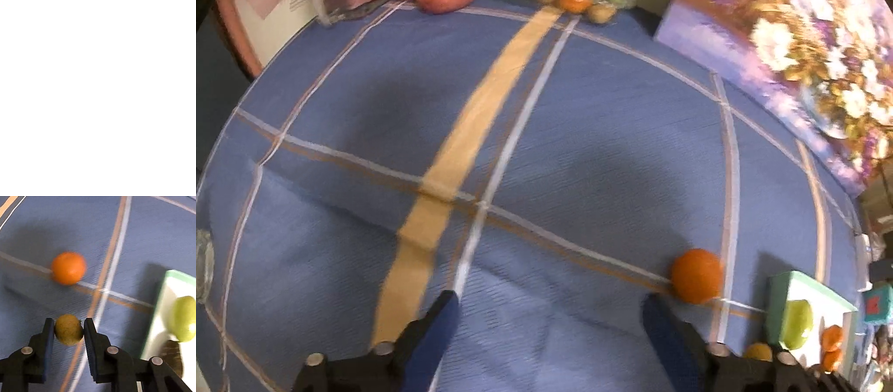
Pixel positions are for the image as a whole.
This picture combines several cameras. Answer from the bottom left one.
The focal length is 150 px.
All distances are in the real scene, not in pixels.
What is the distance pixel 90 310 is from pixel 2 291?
0.117 m

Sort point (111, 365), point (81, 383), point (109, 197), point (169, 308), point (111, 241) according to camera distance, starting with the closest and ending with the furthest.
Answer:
1. point (111, 365)
2. point (81, 383)
3. point (169, 308)
4. point (111, 241)
5. point (109, 197)

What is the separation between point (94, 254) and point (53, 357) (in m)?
0.134

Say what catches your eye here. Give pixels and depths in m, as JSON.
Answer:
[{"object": "orange", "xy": [68, 268], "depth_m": 0.150}, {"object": "blue checked tablecloth", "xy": [116, 219], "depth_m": 0.206}, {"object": "green fruit", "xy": [185, 322], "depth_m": 0.132}, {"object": "small yellow-brown fruit", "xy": [69, 329], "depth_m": 0.118}]

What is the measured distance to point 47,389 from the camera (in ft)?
0.437

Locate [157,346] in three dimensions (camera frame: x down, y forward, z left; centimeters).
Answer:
(5.9, 15.4, -7.0)

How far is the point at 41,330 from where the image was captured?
154 millimetres

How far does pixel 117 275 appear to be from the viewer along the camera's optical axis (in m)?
0.180

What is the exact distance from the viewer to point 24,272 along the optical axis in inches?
6.86

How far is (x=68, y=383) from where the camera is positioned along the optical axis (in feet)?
0.453

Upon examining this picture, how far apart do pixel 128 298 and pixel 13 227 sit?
0.209m

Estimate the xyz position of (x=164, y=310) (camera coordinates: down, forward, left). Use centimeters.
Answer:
(2.1, 16.7, -8.1)

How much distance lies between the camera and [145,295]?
0.570ft

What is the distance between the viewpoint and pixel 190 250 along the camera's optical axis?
0.196m

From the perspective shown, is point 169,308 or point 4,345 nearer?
point 4,345

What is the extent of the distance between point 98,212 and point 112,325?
0.170 meters

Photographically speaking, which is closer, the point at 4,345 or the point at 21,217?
the point at 4,345

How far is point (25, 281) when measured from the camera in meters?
0.171
